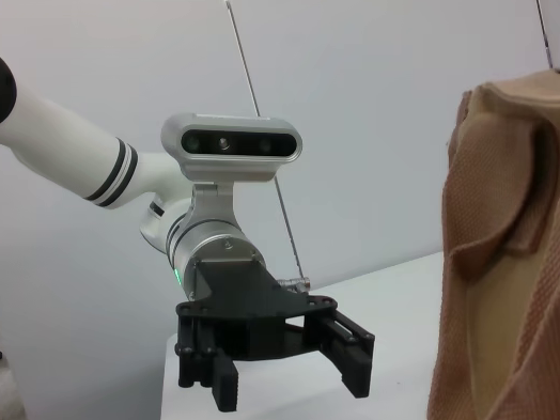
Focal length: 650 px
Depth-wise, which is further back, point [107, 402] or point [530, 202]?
Point [107, 402] is the more distant one.
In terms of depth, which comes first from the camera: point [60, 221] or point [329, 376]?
Point [329, 376].
